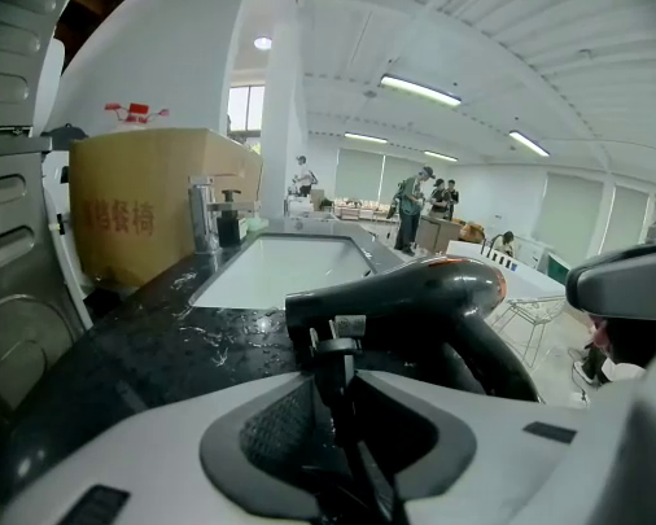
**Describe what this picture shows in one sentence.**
A gripper is positioned at a black hair dryer beside a sink on a dark, wet countertop, with a cardboard box nearby and several people in a large white room behind.

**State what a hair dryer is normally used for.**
It is used to dry hair by blowing warm air.

**how far away is the spot at pixel (x=160, y=348) from the dryer seen at (x=428, y=294)
I need it in millimetres. Format: JSON**
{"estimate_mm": 260}

